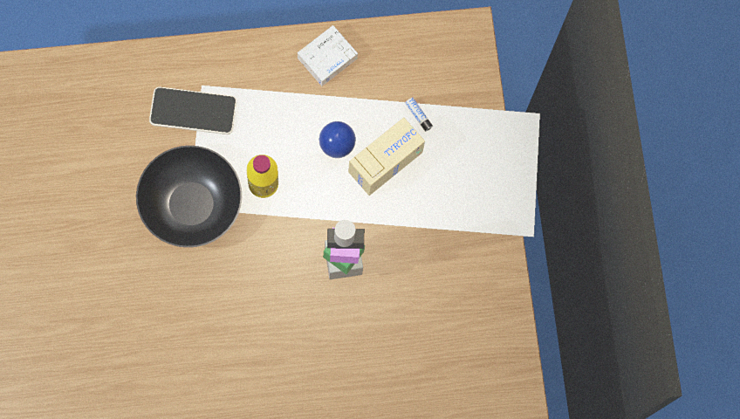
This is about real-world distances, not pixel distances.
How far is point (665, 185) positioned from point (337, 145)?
1099 millimetres

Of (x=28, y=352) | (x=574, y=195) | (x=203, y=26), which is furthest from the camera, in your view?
(x=203, y=26)

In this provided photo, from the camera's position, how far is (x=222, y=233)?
2.807m

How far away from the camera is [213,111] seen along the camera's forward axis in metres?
2.912

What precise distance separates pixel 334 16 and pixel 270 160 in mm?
1017

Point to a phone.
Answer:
[193, 110]

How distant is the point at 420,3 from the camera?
3758 millimetres

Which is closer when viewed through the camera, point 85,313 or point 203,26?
point 85,313

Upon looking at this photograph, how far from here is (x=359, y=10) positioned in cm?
374.7

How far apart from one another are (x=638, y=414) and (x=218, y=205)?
0.830m

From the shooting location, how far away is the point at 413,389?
2806mm

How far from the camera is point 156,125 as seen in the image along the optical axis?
290.3cm

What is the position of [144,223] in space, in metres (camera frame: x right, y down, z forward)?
(-0.393, 0.025, 2.804)

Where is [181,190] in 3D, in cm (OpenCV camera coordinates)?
(-33.6, -3.4, 287.7)

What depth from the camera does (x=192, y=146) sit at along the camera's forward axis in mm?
2843

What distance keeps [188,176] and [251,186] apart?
0.415ft

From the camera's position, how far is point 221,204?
2868mm

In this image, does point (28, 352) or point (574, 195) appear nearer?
point (28, 352)
